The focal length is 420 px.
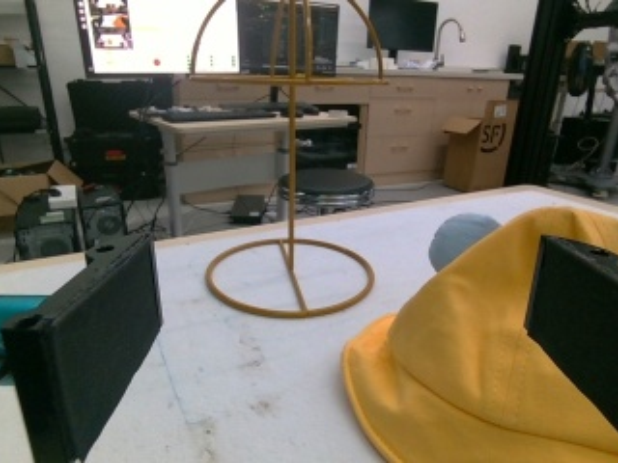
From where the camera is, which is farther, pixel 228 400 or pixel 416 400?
pixel 228 400

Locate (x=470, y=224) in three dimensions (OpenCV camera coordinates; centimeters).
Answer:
(9.2, -0.4, 24.2)

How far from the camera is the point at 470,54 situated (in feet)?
11.976

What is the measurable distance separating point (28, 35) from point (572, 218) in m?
3.196

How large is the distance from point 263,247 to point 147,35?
1.442m

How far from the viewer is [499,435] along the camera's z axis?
19.1 cm

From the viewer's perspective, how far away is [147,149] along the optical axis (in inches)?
103.50

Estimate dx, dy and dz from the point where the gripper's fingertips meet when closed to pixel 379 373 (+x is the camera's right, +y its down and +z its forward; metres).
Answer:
(0.033, 0.074, 0.127)

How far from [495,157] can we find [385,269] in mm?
2933

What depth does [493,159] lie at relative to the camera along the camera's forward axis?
3.007 m

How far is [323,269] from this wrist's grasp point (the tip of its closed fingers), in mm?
306

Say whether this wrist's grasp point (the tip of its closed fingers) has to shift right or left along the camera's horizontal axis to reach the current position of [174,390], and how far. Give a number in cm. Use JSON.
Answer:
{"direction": "left", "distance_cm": 9.0}

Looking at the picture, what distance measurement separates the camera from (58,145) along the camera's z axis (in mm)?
2580

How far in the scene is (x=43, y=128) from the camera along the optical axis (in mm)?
2550

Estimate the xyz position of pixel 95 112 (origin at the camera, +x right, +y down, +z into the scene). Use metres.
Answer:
(-1.362, -0.758, 2.640)

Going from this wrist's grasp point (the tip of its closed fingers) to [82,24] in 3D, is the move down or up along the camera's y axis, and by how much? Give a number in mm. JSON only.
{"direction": "up", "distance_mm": 731}

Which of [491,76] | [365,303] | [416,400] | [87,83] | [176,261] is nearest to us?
[416,400]

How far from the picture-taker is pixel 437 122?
3185mm

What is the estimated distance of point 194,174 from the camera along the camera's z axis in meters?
1.919

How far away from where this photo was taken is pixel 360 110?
9.713 ft

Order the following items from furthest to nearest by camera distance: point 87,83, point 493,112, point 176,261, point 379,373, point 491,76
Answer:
point 491,76
point 493,112
point 87,83
point 176,261
point 379,373

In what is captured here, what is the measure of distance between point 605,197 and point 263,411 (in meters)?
3.500

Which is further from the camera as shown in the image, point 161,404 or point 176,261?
point 176,261

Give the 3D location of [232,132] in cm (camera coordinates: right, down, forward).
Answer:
(-26.7, -34.8, 146.5)

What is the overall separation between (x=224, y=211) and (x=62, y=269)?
2205 millimetres

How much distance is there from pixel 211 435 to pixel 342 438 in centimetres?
7.1

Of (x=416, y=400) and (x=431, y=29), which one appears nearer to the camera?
(x=416, y=400)
